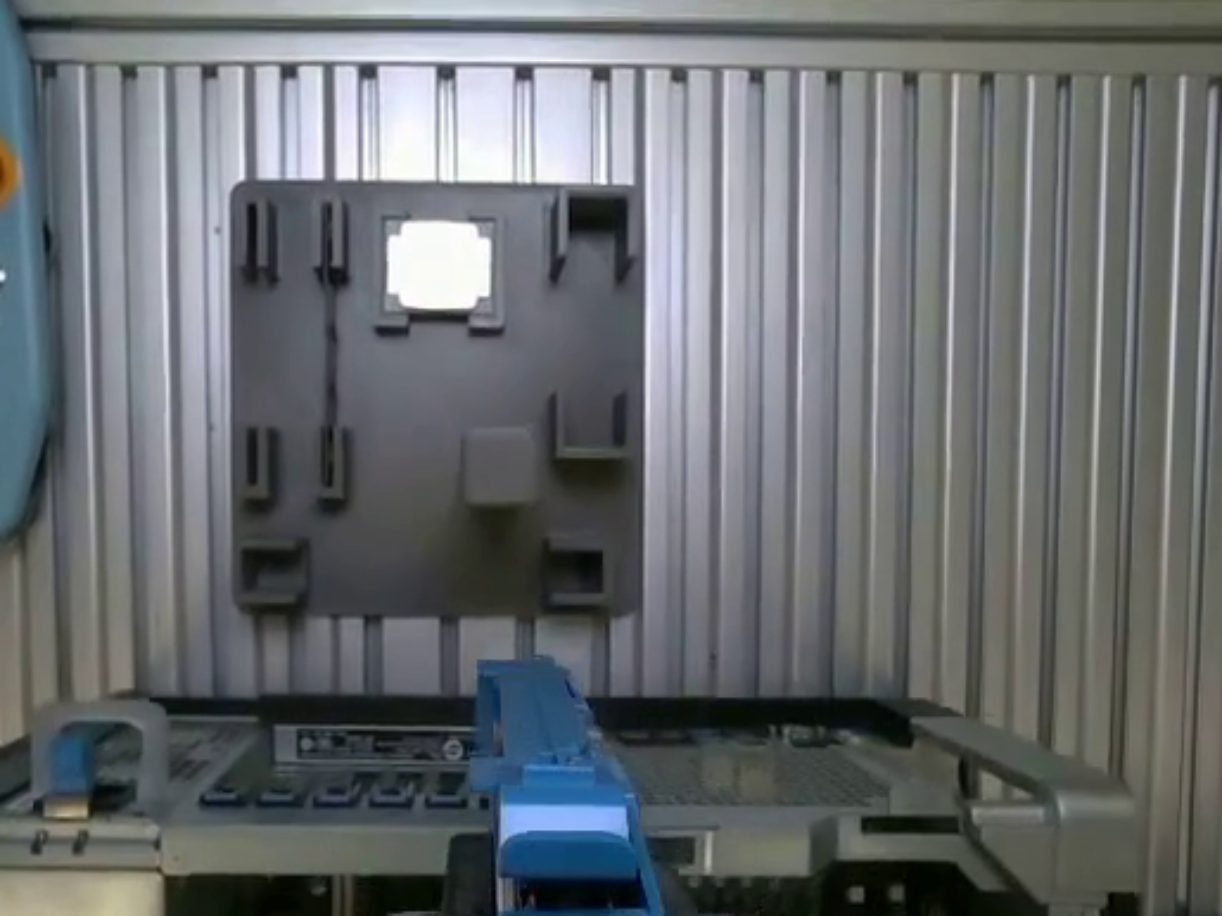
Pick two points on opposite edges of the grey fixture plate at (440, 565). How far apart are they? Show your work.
Real span ~ 21.7 cm
Edges: (437, 183), (437, 618)
Span in pixels = 618 - 183 = 435 px
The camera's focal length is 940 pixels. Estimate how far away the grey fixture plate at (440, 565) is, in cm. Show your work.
Depth = focal length * real span / span in pixels = 940 * 21.7 / 435 = 46.9 cm
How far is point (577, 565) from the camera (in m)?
0.46
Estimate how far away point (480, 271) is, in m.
0.45
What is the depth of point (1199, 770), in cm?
49.3
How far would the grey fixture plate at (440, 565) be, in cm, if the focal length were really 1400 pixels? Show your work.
Depth = focal length * real span / span in pixels = 1400 * 21.7 / 435 = 69.8 cm
